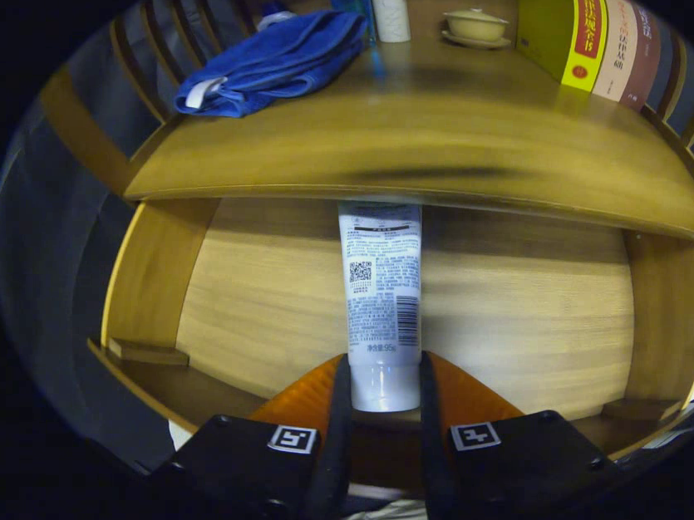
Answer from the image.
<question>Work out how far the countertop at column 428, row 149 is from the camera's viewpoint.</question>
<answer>The countertop at column 428, row 149 lies at roughly 14.4 cm from the camera.</answer>
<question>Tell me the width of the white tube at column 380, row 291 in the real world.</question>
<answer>Measured across, the white tube at column 380, row 291 comes to 3.7 cm.</answer>
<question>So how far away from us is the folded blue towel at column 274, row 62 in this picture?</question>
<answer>Looking through the camera, the folded blue towel at column 274, row 62 is about 15.3 cm away.</answer>
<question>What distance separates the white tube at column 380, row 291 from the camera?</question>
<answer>The range from the camera to the white tube at column 380, row 291 is 13.5 cm.</answer>
